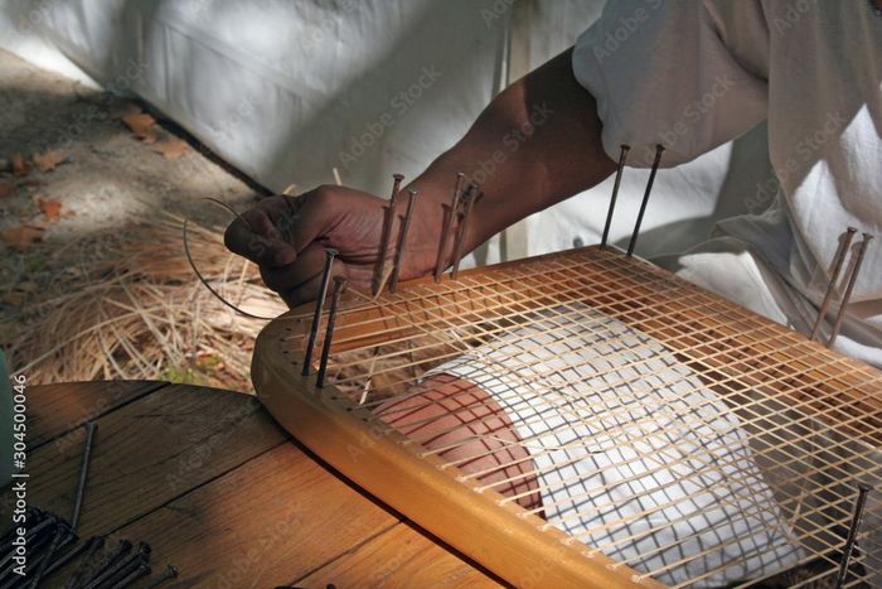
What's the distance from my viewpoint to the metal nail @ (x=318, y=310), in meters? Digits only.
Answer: 0.766
